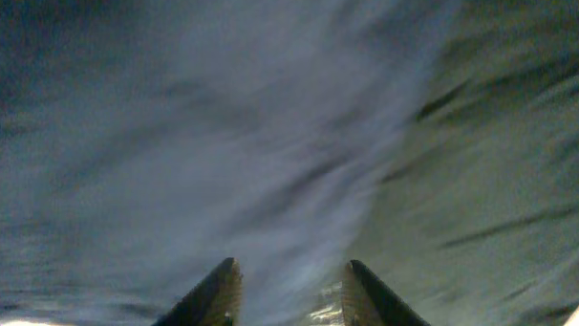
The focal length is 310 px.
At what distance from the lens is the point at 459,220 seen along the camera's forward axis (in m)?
0.243

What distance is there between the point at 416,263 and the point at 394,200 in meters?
0.064

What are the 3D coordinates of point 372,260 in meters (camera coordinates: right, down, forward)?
(0.069, 0.081, 0.259)

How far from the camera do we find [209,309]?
0.064 metres

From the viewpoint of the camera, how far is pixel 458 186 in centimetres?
23.2

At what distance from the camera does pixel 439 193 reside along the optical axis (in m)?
0.235

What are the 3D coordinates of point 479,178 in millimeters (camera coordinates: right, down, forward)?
(142, 11, 230)

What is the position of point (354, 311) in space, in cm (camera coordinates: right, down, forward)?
(1.7, 3.8, 7.9)

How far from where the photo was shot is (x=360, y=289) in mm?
73

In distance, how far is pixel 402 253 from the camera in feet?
0.838

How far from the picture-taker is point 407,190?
0.771ft

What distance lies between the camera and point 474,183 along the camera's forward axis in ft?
0.758

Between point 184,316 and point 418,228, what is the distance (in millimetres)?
225

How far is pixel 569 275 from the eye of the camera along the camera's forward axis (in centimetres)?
26.0
